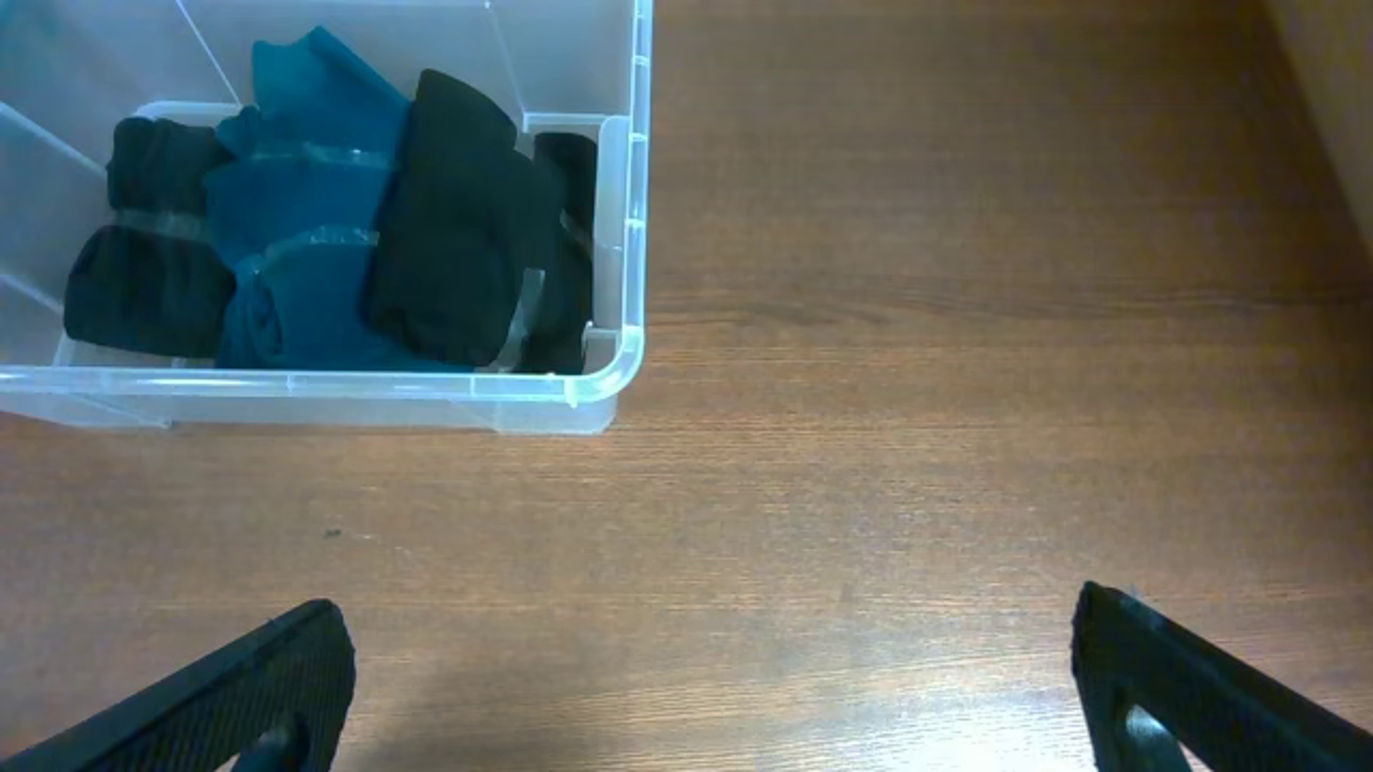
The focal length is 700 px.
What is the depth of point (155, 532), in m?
0.409
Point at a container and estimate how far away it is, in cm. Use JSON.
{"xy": [108, 61], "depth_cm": 46.2}
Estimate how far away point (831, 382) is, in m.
0.460
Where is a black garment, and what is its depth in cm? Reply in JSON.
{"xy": [151, 281], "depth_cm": 41.1}
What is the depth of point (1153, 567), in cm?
42.9
